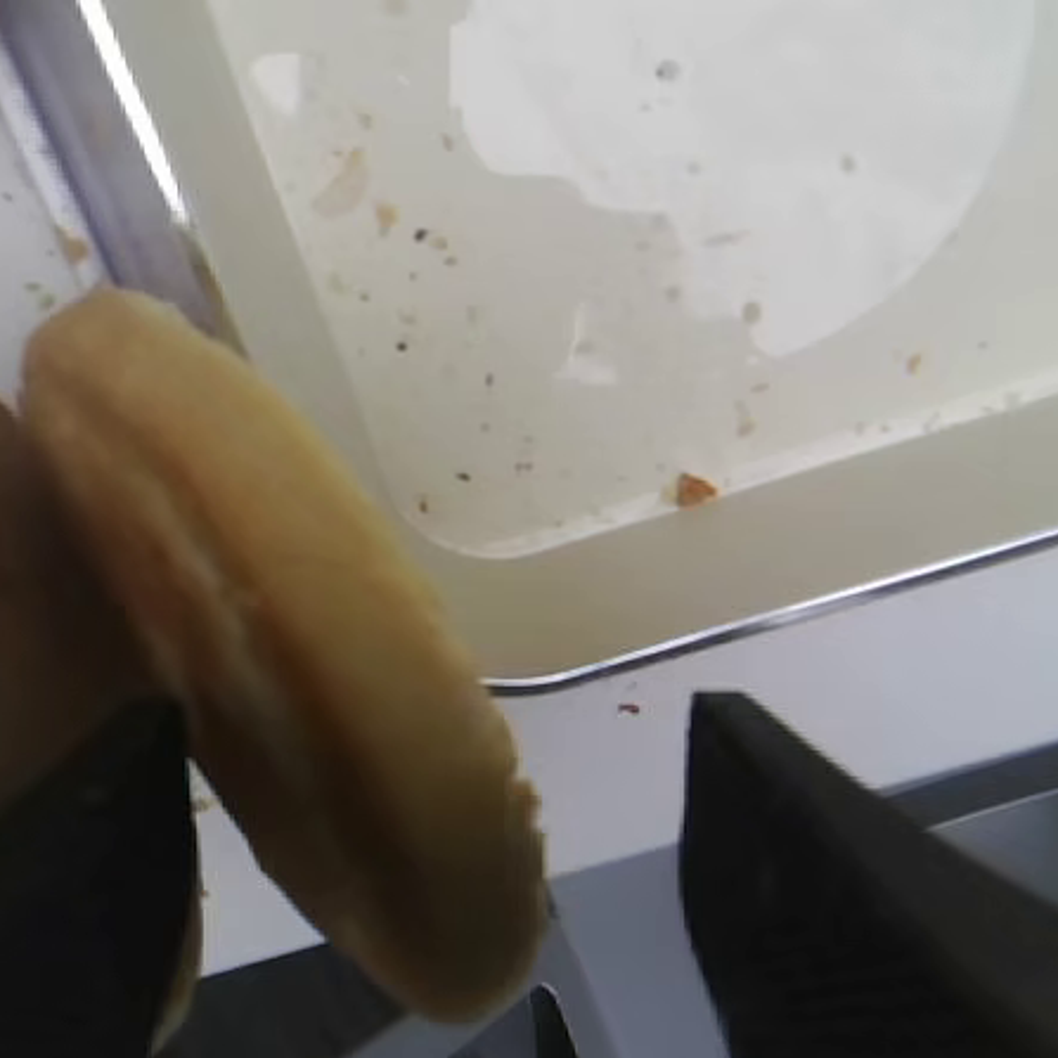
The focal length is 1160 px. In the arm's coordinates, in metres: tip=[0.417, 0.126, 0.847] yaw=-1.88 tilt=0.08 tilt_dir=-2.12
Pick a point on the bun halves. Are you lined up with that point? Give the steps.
Bun halves: pixel (266, 708)
Going straight down, the gripper lands at: (440, 780)
Offset right in the picture: about -0.017 m
Offset up in the picture: about 0.017 m
Picture right, in the arm's axes = (cos(yaw), sin(yaw)) = (cos(-1.88), sin(-1.88)) = (-0.304, -0.953)
Picture up, in the arm's axes = (-sin(yaw), cos(yaw)) = (0.953, -0.304)
Move = offset right * picture right + offset up * picture up = -0.017 * (-0.304, -0.953) + 0.017 * (0.953, -0.304) = (0.021, 0.011) m
Goal = tip + move = (0.417, 0.126) + (0.021, 0.011) = (0.438, 0.137) m
Distance to move = sqrt(0.021^2 + 0.011^2) = 0.024 m
Lined up (within 0.02 m)? 0.024 >= 0.02, so no
